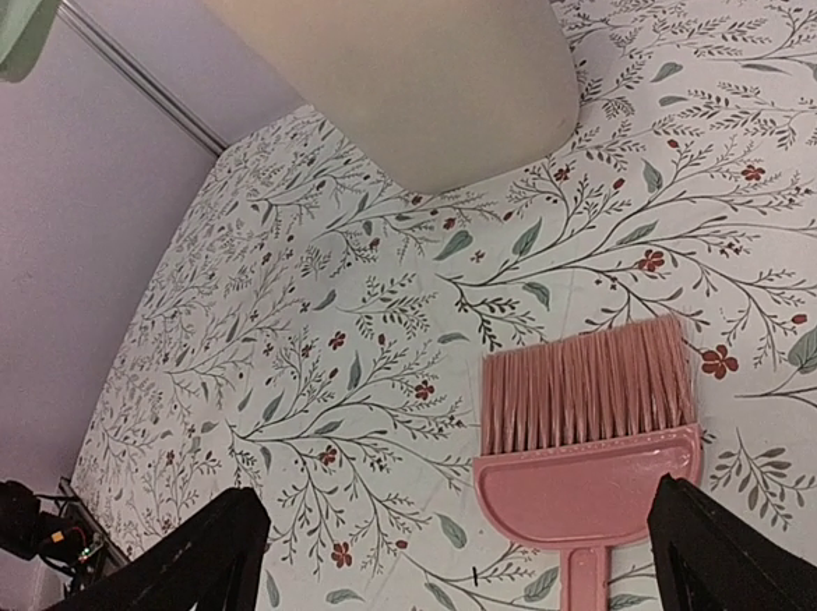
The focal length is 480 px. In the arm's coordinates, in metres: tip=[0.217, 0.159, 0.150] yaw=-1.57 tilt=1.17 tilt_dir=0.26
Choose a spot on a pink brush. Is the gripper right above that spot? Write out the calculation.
Pink brush: pixel (588, 415)
Spot straight below the gripper: (608, 542)
Error right in the picture ~ -0.001 m
Error up in the picture ~ 0.066 m
Picture right, in the arm's axes = (cos(yaw), sin(yaw)) = (cos(-1.57), sin(-1.57)) = (0.001, -1.000)
Picture up, in the arm's axes = (-sin(yaw), cos(yaw)) = (1.000, 0.001)
Move = error right * picture right + error up * picture up = -0.001 * (0.001, -1.000) + 0.066 * (1.000, 0.001) = (0.066, 0.001) m
New position = tip + move = (0.217, 0.159) + (0.066, 0.001) = (0.283, 0.160) m
Length of the move = sqrt(0.066**2 + 0.001**2) = 0.066 m
Lined up (within 0.02 m)? 0.066 >= 0.02, so no
